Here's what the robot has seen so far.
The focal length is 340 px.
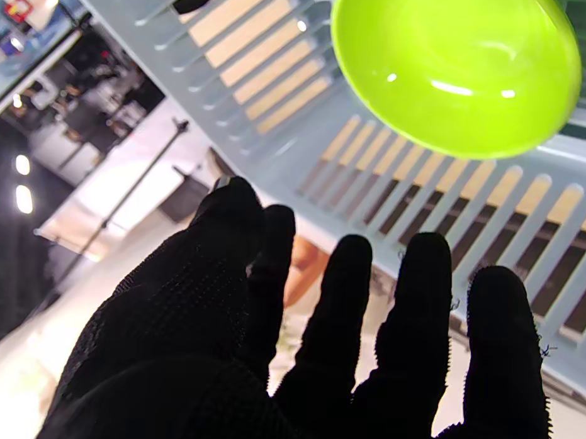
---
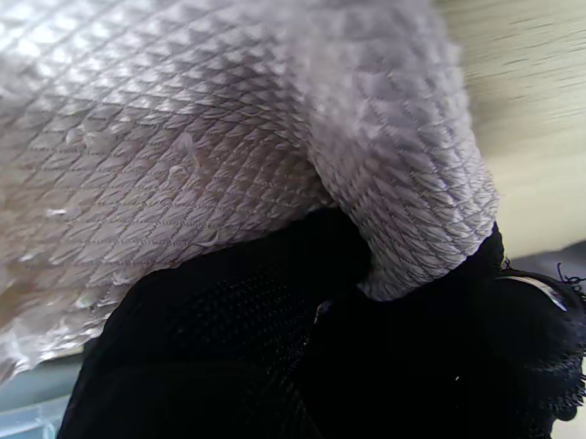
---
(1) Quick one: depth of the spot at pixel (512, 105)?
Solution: 10.1 cm
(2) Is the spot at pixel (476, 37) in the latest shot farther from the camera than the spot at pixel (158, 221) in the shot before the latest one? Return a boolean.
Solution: false
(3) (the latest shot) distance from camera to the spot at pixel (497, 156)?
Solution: 13.9 cm
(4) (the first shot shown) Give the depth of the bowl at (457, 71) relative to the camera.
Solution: 24.5 cm
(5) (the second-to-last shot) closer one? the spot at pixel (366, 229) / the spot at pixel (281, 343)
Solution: the spot at pixel (366, 229)
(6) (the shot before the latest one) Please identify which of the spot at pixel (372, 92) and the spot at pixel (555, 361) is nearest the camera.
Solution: the spot at pixel (555, 361)
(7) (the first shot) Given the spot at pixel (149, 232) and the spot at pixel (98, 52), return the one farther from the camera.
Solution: the spot at pixel (98, 52)
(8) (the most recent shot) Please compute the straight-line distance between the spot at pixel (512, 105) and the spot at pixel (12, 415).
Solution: 29.1 cm
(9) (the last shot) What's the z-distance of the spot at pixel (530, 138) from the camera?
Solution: 12.7 cm
